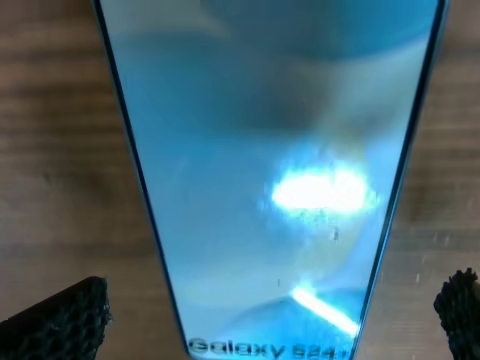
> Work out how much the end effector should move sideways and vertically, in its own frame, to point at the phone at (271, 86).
Right: 0.1 in; up: 2.2 in
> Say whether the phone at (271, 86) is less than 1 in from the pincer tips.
Nope
